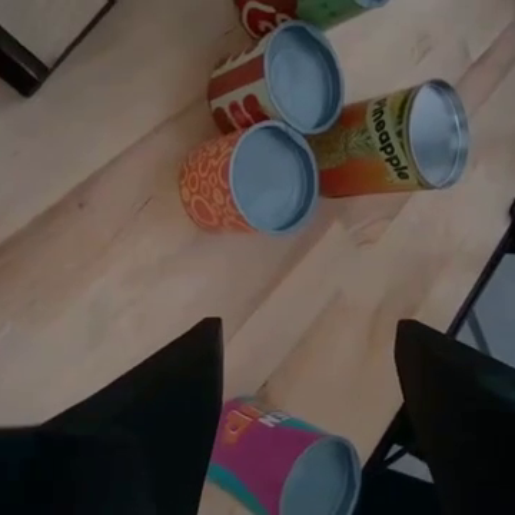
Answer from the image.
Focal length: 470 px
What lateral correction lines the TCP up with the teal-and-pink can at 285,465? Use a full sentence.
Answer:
Taken left-right from the claw, the teal-and-pink can at 285,465 is located 0.4 cm left.
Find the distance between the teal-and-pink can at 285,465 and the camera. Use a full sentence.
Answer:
Looking through the camera, the teal-and-pink can at 285,465 is about 25.0 cm away.
